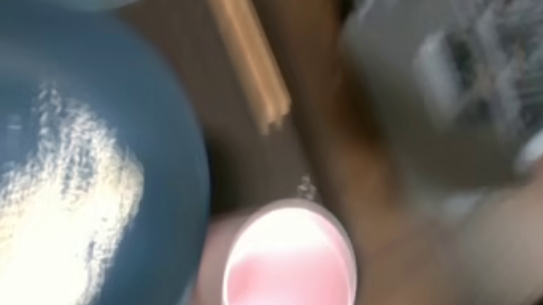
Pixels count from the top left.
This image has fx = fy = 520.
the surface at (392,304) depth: 0.389 meters.
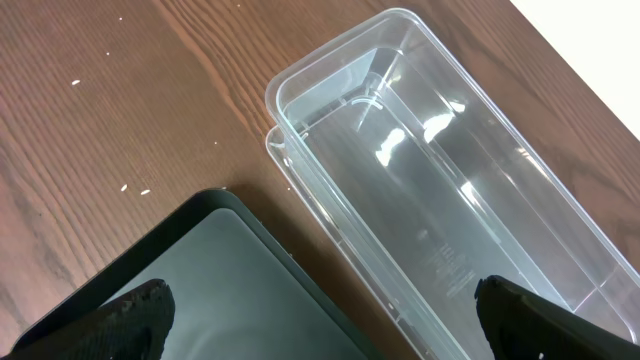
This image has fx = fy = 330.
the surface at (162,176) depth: 0.289 meters.
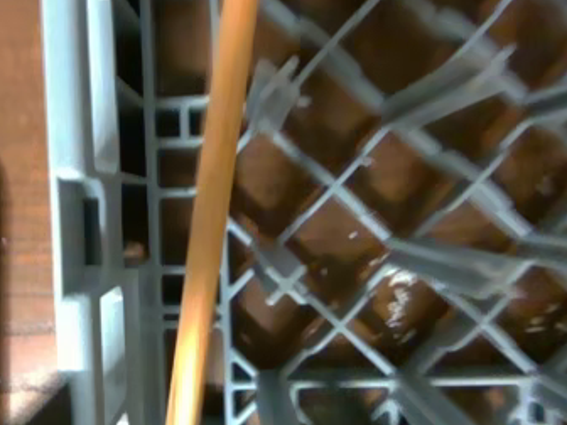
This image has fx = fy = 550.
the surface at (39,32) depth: 0.224 meters.
